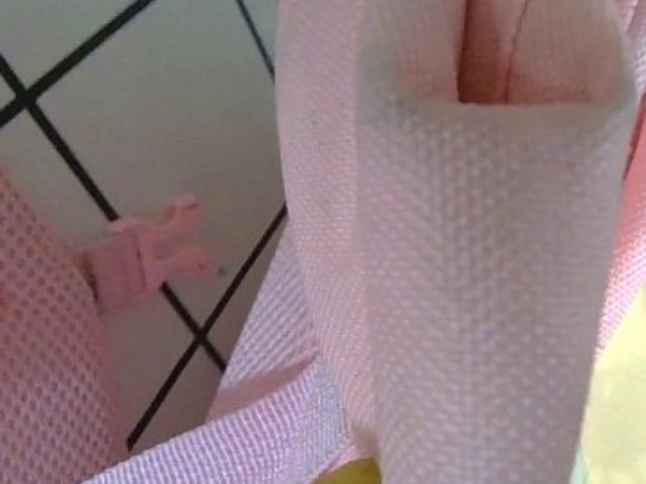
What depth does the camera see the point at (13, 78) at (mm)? The depth is 198 mm.
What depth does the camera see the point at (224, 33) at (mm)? The depth is 267 mm.
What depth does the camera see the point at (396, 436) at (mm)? The depth is 59 mm.
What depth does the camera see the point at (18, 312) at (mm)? The depth is 189 mm.
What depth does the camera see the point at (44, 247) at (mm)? The depth is 196 mm.
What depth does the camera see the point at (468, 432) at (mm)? The depth is 55 mm.
